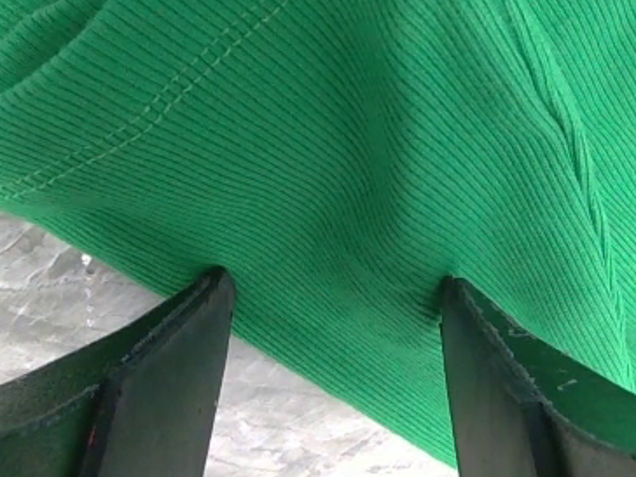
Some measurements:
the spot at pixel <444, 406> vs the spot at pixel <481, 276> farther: the spot at pixel <444, 406>
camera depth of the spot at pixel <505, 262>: 16 cm
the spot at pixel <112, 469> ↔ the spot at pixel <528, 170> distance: 10 cm
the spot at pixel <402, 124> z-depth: 13 cm
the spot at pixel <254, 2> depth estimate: 12 cm
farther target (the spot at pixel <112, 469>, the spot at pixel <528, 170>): the spot at pixel <528, 170>
